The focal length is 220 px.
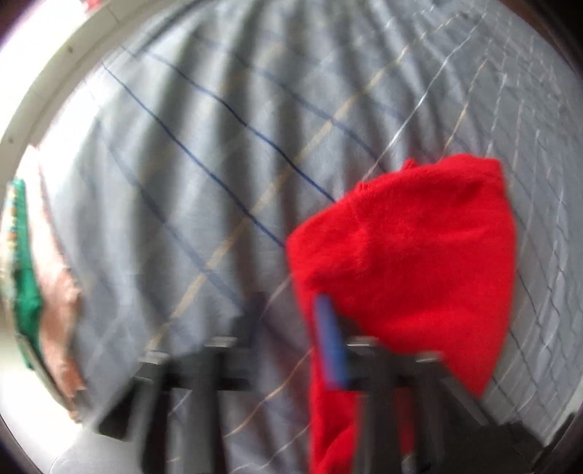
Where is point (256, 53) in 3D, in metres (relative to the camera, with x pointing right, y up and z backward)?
(-0.033, 0.184, -0.161)

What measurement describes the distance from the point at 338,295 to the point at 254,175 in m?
0.100

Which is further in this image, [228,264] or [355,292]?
[228,264]

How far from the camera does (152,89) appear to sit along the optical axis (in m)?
0.156

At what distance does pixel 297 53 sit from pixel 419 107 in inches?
5.11

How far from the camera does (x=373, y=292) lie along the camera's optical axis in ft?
0.412

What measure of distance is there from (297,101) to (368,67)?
0.092 m

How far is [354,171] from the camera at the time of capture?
6.11 inches

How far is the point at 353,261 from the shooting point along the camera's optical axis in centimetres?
12.5

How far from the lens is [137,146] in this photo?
0.509ft

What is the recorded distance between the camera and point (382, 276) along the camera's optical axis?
12.5cm

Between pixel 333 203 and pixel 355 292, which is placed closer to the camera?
pixel 355 292

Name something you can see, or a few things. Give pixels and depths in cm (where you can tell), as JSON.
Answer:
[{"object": "folded red cloth", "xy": [419, 255], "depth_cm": 12.4}, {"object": "grey checked bed sheet", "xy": [219, 164], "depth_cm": 15.5}, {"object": "pale ledge", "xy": [55, 73]}]

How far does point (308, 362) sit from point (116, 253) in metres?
0.186

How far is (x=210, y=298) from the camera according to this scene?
0.150 m

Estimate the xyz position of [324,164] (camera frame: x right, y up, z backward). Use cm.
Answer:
(2.5, 5.5, -15.6)

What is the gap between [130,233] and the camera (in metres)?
0.154

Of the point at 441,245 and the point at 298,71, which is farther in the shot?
the point at 298,71
